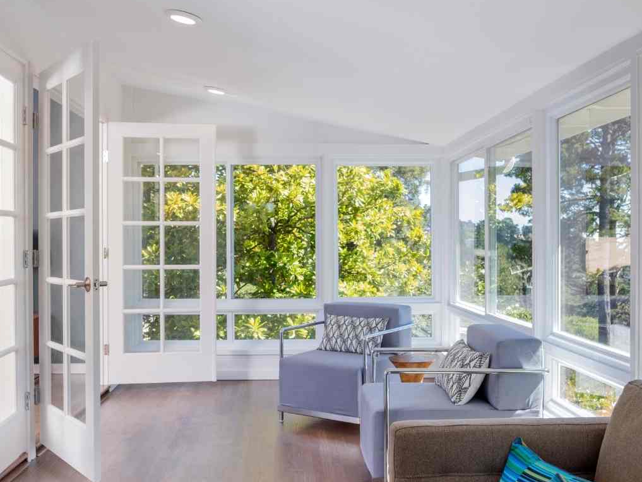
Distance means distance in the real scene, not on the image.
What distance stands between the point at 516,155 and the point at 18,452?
3521 millimetres

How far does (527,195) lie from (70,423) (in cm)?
302

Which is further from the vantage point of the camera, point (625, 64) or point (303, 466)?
point (303, 466)

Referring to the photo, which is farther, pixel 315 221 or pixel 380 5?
pixel 315 221

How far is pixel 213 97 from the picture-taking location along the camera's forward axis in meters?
5.66

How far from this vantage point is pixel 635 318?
8.40 ft

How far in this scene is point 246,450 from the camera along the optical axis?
3615mm

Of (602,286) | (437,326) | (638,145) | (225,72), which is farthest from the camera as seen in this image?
(437,326)

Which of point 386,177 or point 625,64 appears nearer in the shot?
point 625,64

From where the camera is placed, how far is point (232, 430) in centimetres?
403

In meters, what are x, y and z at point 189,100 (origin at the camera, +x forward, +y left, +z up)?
(5.73, 1.24, 1.31)

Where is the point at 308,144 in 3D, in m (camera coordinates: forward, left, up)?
(5.78, 0.12, 0.91)

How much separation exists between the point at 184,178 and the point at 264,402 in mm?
1964

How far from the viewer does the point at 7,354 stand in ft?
10.4

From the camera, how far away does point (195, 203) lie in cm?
513

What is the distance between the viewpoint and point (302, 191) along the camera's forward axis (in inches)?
229

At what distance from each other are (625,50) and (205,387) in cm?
408

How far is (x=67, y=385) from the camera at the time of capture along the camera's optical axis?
3212 mm

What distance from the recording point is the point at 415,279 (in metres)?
5.86

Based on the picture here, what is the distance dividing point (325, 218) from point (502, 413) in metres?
3.18

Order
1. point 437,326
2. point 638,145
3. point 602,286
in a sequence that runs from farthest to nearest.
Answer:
1. point 437,326
2. point 602,286
3. point 638,145

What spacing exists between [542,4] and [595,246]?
1.26 meters

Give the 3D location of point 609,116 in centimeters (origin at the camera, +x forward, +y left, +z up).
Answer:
(295, -138, 59)
